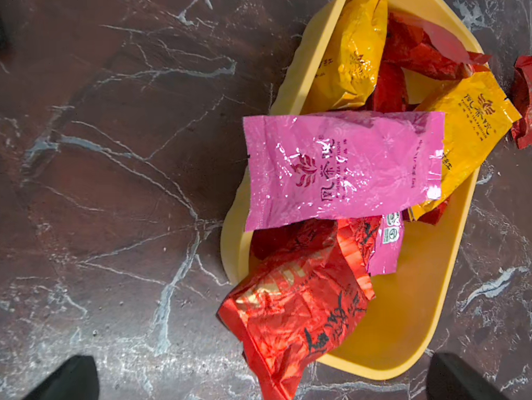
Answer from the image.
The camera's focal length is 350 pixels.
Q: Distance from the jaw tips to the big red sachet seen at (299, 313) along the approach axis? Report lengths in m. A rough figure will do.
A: 0.06 metres ahead.
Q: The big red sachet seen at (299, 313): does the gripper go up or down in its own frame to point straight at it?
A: Shift down.
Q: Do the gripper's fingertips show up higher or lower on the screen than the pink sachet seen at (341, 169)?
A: In the photo, the gripper's fingertips appear lower than the pink sachet seen at (341, 169).
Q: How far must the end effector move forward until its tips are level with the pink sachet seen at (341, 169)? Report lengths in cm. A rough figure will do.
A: Around 10 centimetres forward.
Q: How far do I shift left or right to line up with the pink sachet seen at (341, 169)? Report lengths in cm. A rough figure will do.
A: Estimate: 4 centimetres right.
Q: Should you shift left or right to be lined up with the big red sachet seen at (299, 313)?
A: Hmm, right.
